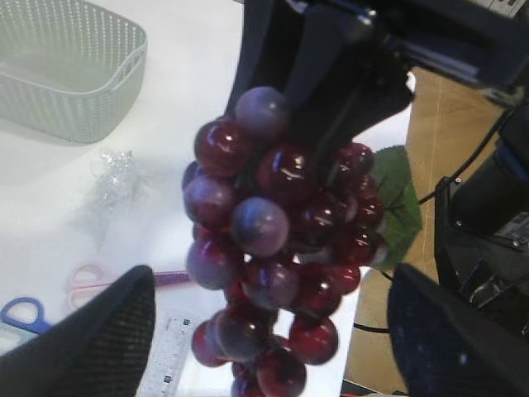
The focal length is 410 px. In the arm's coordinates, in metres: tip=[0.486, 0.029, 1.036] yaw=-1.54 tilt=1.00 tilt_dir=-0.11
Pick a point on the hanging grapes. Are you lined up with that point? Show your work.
Hanging grapes: pixel (264, 232)
Where the gripper would land if it went straight down: (269, 296)
Offset right in the picture ≈ -0.006 m
Offset up in the picture ≈ 0.012 m
Picture right, in the arm's axes = (cos(yaw), sin(yaw)) = (cos(-1.54), sin(-1.54)) = (0.031, -1.000)
Picture up, in the arm's axes = (-sin(yaw), cos(yaw)) = (1.000, 0.031)
Move = offset right × picture right + offset up × picture up = -0.006 × (0.031, -1.000) + 0.012 × (1.000, 0.031) = (0.012, 0.006) m
Target = tip + move = (0.486, 0.029) + (0.012, 0.006) = (0.498, 0.035) m
Distance to move = √(0.012² + 0.006²) = 0.013 m
Lined up (within 0.02 m)? 0.013 < 0.02, so yes
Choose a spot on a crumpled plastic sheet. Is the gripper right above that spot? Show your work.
Crumpled plastic sheet: pixel (116, 169)
Where the gripper would land if it went straight down: (269, 296)
Offset right in the picture ≈ -0.118 m
Offset up in the picture ≈ 0.240 m
Picture right, in the arm's axes = (cos(yaw), sin(yaw)) = (cos(-1.54), sin(-1.54)) = (0.031, -1.000)
Picture up, in the arm's axes = (-sin(yaw), cos(yaw)) = (1.000, 0.031)
Move = offset right × picture right + offset up × picture up = -0.118 × (0.031, -1.000) + 0.240 × (1.000, 0.031) = (0.236, 0.125) m
Target = tip + move = (0.486, 0.029) + (0.236, 0.125) = (0.722, 0.154) m
Distance to move = √(0.236² + 0.125²) = 0.267 m
Lined up (within 0.02 m)? 0.267 ≥ 0.02, so no
